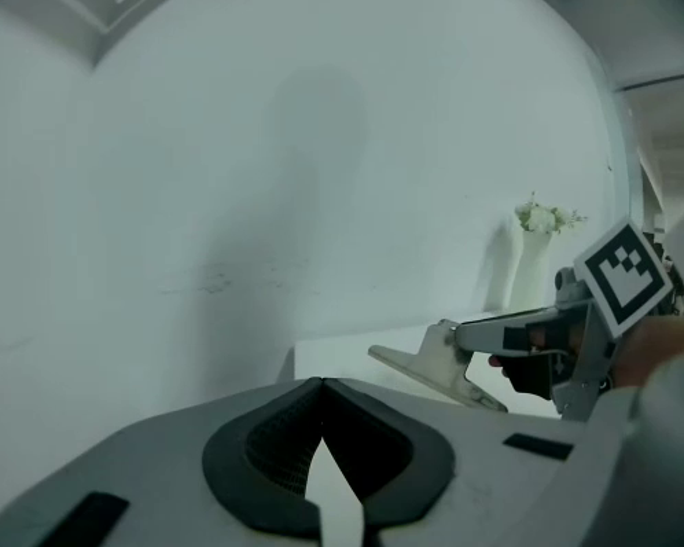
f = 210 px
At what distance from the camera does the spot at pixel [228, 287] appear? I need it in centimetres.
Around 39.8 cm.

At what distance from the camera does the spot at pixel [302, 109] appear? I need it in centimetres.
Around 35.2 cm.

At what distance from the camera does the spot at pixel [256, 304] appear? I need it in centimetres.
Around 41.7 cm.

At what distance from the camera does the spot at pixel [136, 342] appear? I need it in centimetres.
Around 36.8 cm.

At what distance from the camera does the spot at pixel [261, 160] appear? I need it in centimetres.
Around 35.9 cm.

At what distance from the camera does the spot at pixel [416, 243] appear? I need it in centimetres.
Around 46.8 cm.

